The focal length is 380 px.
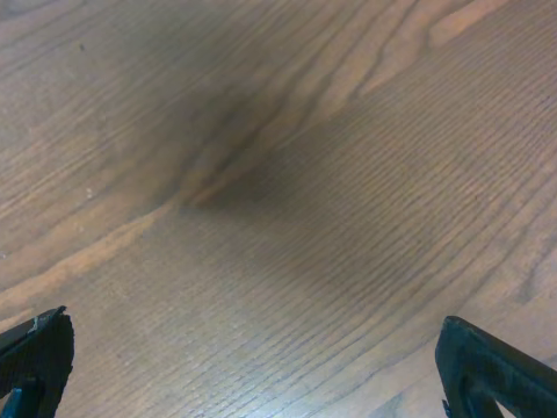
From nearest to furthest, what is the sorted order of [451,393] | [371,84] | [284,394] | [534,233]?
[451,393], [284,394], [534,233], [371,84]

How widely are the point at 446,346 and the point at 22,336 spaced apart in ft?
0.318

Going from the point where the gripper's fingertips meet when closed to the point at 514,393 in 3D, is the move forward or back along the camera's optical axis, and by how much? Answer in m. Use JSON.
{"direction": "back", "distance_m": 0.022}

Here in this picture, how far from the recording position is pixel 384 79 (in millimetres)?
299

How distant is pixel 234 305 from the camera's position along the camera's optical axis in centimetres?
26.1

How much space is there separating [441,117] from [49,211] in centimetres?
30.9

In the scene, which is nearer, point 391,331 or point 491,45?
point 391,331

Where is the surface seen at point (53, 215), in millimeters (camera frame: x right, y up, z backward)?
(-175, -5, -280)

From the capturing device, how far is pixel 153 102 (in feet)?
0.985

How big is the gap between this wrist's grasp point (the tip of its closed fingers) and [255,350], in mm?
171

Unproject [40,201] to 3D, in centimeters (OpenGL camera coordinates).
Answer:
(-18.8, 0.6, -28.3)

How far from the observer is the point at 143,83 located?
0.305 m

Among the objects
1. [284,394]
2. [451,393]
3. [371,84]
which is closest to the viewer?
[451,393]

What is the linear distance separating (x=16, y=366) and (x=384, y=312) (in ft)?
0.748

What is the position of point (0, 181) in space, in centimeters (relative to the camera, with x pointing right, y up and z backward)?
(-22.6, 2.2, -28.8)

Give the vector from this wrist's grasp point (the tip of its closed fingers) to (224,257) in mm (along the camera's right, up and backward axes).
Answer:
(-32, 0, -175)

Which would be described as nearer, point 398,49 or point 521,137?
point 521,137

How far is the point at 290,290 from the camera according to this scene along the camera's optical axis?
0.263 meters

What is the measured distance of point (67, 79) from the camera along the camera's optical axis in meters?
0.308

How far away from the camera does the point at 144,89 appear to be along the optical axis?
30.3cm

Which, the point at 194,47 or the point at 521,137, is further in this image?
the point at 194,47

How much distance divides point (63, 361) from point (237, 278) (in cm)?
18.0

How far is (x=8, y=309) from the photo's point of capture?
0.263 metres

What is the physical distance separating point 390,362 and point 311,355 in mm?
51

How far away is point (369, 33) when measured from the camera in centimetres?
30.9

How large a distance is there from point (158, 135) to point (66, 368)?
230mm

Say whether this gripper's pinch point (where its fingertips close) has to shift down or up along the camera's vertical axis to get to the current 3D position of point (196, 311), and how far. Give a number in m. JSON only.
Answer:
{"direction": "down", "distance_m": 0.038}
